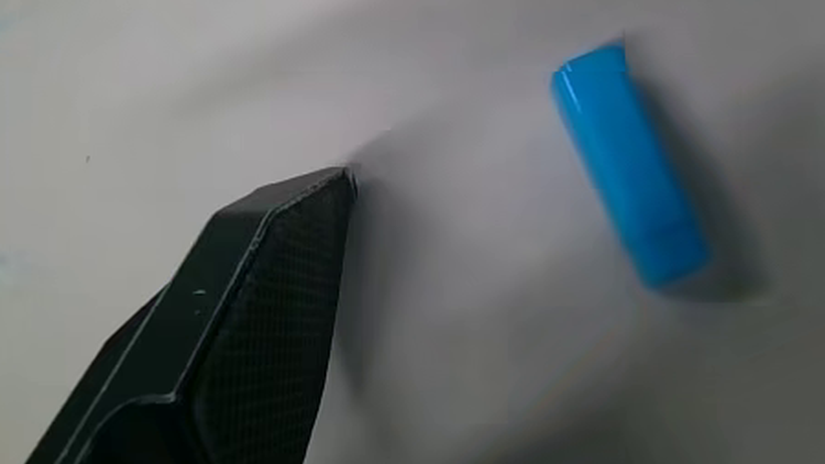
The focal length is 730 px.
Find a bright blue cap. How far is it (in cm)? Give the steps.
Location: (648, 206)
Edges: (581, 55), (677, 279)
Size in pixels = sqrt((677 - 581)^2 + (279 - 55)^2) = 244 px
Real size: about 3.5 cm
Depth = focal length * real size / size in pixels = 730 * 3.5 / 244 = 10.5 cm
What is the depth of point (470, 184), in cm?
10.5
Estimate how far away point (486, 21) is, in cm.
11.2
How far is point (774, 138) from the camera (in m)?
0.104
